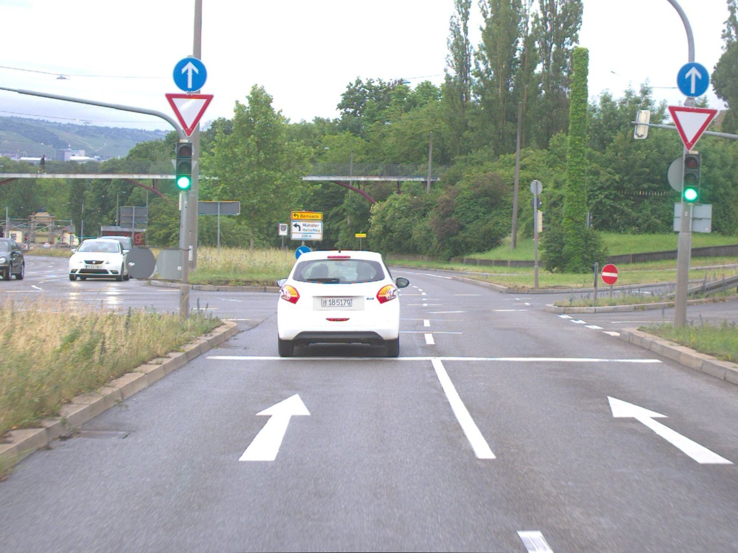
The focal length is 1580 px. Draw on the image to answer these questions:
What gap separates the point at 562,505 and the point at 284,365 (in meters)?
10.7

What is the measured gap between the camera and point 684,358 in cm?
2187

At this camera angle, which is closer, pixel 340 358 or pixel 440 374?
pixel 440 374

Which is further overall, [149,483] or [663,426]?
[663,426]

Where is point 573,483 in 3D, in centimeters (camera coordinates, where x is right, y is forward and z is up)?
(135, 1044, -136)

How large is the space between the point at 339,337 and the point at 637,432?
8.01 m

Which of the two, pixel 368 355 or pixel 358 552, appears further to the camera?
pixel 368 355

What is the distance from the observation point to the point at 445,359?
838 inches

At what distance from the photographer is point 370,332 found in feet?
67.3

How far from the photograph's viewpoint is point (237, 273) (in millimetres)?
49453

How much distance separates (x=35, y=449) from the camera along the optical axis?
11304mm

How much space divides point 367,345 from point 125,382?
6064 millimetres

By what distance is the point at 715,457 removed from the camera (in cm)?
1168

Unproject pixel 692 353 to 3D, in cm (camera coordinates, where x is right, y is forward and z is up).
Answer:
(435, 2131, -103)

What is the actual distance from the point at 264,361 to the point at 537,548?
42.6 ft

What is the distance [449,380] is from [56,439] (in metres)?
6.85

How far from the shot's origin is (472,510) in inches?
367

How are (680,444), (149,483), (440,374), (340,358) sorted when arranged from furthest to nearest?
1. (340,358)
2. (440,374)
3. (680,444)
4. (149,483)

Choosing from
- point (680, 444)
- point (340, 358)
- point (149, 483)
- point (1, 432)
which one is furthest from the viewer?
point (340, 358)

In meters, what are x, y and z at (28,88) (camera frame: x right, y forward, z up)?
(-10.38, 48.03, 5.68)

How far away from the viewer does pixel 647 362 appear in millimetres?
21307

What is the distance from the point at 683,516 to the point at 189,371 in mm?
10501

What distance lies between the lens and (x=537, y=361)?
833 inches
